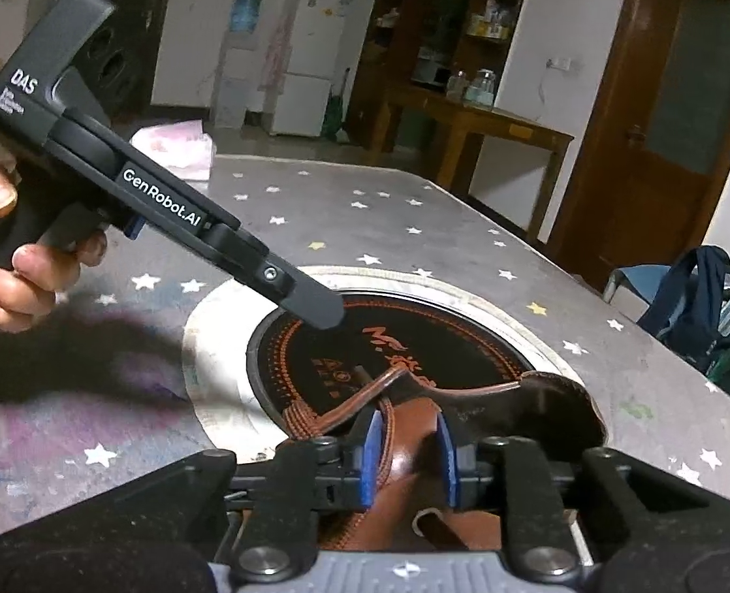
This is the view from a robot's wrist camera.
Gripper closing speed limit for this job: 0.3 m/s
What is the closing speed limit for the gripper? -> 0.3 m/s
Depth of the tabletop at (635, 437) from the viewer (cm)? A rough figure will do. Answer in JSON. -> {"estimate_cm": 32}
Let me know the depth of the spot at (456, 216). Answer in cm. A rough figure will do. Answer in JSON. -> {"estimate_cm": 73}
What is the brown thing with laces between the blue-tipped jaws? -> A brown shoe
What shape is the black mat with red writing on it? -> It is round.
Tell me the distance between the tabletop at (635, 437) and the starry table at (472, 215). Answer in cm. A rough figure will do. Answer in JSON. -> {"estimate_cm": 50}
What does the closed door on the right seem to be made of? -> Wood, with a dark panel
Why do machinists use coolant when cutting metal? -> It carries away heat and reduces friction, so the cutting tool lasts longer.
